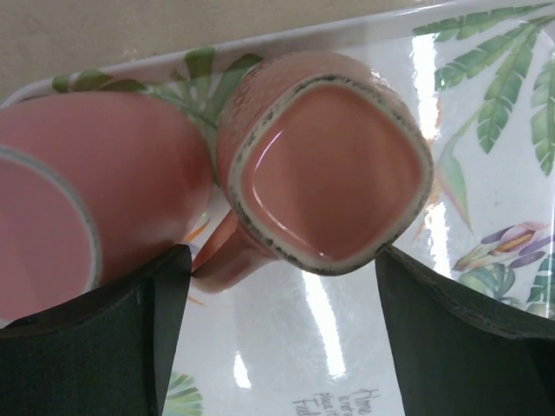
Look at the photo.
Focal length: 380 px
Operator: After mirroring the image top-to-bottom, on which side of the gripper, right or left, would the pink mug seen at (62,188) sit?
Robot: left
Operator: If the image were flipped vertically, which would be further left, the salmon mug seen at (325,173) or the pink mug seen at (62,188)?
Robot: the pink mug
